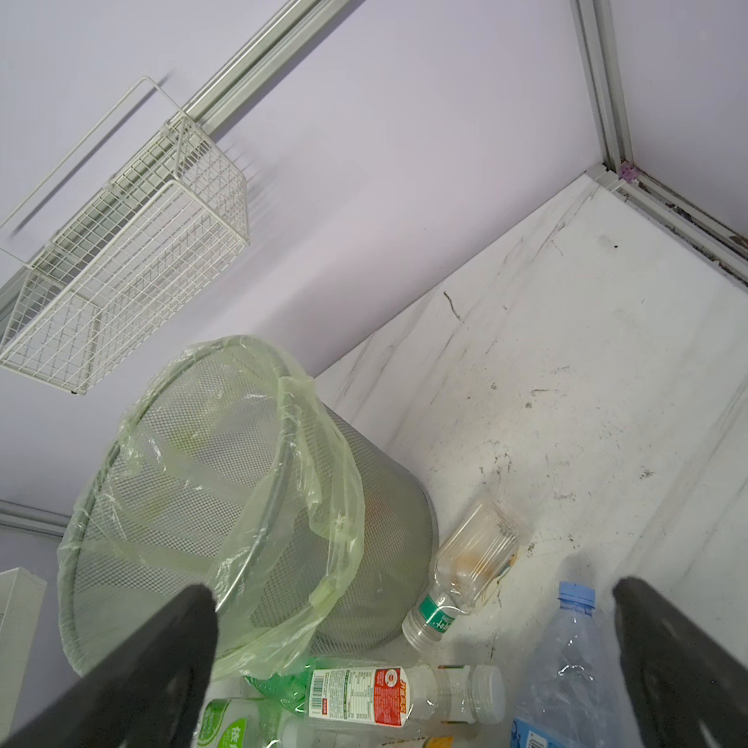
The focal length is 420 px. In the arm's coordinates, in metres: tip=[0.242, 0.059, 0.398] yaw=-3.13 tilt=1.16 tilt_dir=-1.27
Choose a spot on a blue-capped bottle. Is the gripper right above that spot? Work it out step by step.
Blue-capped bottle: pixel (568, 689)
Going straight down, the gripper lands at: (650, 650)
Error right in the image ~ -0.068 m
Error up in the image ~ -0.025 m
Image right, in the arm's axes = (cos(yaw), sin(yaw)) = (cos(-3.13), sin(-3.13)) = (-1.000, -0.012)
Image up, in the arm's axes = (-sin(yaw), cos(yaw)) = (0.012, -1.000)
Move = error right * image right + error up * image up = -0.068 * (-1.000, -0.012) + (-0.025) * (0.012, -1.000) = (0.068, 0.026) m
Target = tip + move = (0.242, 0.059) + (0.068, 0.026) = (0.310, 0.085) m
Length of the move = sqrt(0.068**2 + 0.026**2) = 0.073 m
Lined up (within 0.02 m)? 0.073 >= 0.02, so no
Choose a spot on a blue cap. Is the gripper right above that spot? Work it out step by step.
Blue cap: pixel (572, 593)
Going straight down, the gripper lands at: (650, 650)
Error right in the image ~ -0.047 m
Error up in the image ~ 0.041 m
Image right, in the arm's axes = (cos(yaw), sin(yaw)) = (cos(-3.13), sin(-3.13)) = (-1.000, -0.012)
Image up, in the arm's axes = (-sin(yaw), cos(yaw)) = (0.012, -1.000)
Move = error right * image right + error up * image up = -0.047 * (-1.000, -0.012) + 0.041 * (0.012, -1.000) = (0.047, -0.040) m
Target = tip + move = (0.242, 0.059) + (0.047, -0.040) = (0.289, 0.019) m
Length of the move = sqrt(0.047**2 + (-0.040)**2) = 0.062 m
Lined up (within 0.02 m)? 0.062 >= 0.02, so no
